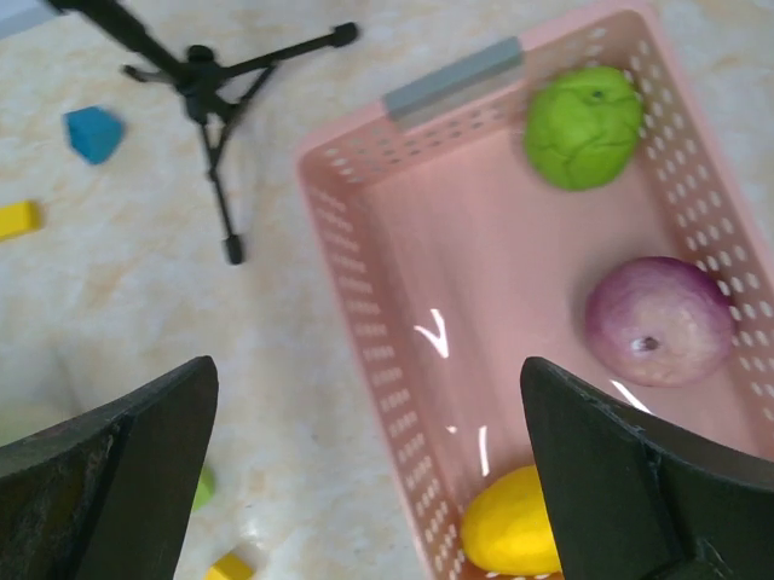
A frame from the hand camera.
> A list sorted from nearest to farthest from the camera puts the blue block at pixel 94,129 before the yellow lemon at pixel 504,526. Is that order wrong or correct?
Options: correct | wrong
wrong
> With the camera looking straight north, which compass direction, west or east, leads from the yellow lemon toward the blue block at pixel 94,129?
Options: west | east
west
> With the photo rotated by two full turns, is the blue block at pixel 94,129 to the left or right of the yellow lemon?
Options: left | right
left
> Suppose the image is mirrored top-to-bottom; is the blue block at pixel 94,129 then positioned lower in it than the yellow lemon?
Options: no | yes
yes
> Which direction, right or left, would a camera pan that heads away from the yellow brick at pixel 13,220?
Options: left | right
right
